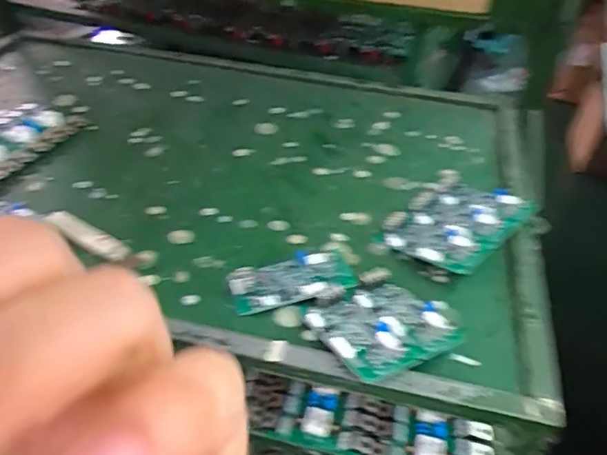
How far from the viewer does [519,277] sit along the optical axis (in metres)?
0.488

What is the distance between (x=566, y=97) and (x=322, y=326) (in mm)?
2131

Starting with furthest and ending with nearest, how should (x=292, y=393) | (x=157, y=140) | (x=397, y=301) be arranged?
(x=157, y=140) → (x=292, y=393) → (x=397, y=301)

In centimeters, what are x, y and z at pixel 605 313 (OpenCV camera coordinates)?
(53.1, 15.1, 91.2)

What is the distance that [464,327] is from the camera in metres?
0.448

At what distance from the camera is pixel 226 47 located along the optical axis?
0.930 metres

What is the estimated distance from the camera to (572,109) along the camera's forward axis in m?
2.178

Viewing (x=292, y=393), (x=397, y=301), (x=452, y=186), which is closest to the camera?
(x=397, y=301)

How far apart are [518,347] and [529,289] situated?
2.50 inches

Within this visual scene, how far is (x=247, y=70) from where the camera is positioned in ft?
2.784

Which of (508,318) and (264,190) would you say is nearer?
(508,318)

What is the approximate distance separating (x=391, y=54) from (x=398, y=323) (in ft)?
1.960

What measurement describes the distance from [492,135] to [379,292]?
360mm

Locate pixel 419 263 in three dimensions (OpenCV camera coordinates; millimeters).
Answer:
(116, 35, 517)

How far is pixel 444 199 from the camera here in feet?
1.908

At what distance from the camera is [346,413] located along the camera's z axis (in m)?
0.495

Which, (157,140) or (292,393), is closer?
(292,393)

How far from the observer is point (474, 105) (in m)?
0.776

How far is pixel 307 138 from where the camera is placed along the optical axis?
0.692 meters

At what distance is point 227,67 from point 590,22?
1739 mm

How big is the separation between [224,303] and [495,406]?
0.237 metres

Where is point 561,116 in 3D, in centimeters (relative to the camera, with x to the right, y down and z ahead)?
(109.4, -46.9, 220.1)

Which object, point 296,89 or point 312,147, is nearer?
point 312,147
